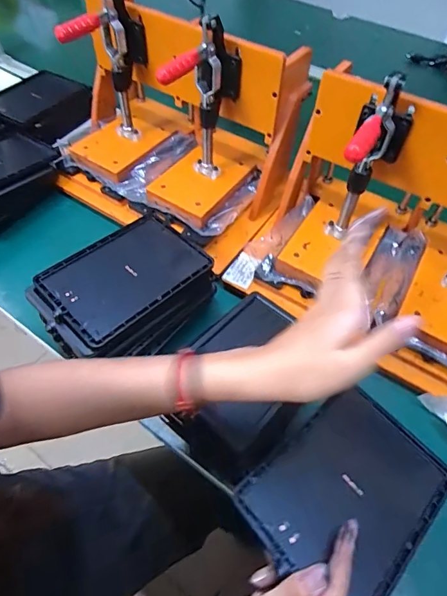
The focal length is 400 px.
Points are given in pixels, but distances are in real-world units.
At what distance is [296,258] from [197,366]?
0.816 ft

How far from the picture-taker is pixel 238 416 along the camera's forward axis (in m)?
0.411

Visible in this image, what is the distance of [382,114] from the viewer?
38.2 centimetres

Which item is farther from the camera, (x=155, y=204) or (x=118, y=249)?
(x=155, y=204)

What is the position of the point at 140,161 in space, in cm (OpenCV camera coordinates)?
(-13.2, -22.2, 62.6)

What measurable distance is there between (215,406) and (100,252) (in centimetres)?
21.7

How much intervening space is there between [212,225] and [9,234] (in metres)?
0.312

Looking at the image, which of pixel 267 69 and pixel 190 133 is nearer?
pixel 267 69

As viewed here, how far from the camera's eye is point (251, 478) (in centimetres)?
34.2

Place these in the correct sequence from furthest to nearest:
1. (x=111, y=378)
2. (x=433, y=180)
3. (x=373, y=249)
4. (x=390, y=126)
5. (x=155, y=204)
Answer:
(x=155, y=204) → (x=373, y=249) → (x=433, y=180) → (x=390, y=126) → (x=111, y=378)

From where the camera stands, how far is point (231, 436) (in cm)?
40.2

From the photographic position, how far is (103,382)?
33.8 centimetres

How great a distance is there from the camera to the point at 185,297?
18.39 inches

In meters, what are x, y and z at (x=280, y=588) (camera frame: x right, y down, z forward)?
(0.039, 0.191, 0.297)

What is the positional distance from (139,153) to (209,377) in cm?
45.6

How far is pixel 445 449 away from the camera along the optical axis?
46.9 cm

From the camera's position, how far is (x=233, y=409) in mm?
416

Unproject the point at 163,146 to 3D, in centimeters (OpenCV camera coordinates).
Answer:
(-10.0, -25.8, 65.7)

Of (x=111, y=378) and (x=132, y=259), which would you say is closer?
(x=111, y=378)

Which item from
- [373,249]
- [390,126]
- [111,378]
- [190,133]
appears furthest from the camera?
[190,133]

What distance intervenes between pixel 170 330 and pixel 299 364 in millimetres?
209

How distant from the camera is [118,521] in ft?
1.814

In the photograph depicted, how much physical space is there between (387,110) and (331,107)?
0.325 ft
